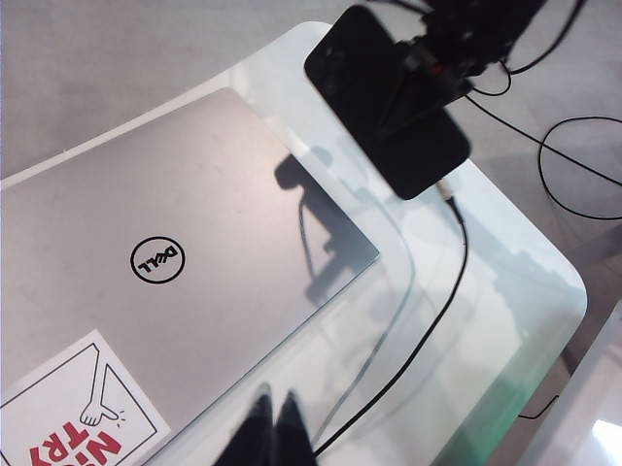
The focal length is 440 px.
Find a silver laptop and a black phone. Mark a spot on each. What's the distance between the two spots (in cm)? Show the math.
Silver laptop: pixel (185, 240), depth ~ 36.4 cm
Black phone: pixel (355, 67), depth ~ 39.7 cm
Difference in the image plane ~ 21.1 cm
Depth difference = 39.7 - 36.4 = 3.3 cm
Total distance = sqrt(difference in the image plane**2 + depth difference**2) = sqrt(21.1**2 + 3.3**2) = 21.4 cm
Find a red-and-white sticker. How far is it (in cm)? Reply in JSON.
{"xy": [79, 412], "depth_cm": 29.4}
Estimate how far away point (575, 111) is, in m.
1.722
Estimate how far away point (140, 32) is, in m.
1.302
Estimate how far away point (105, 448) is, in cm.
29.1
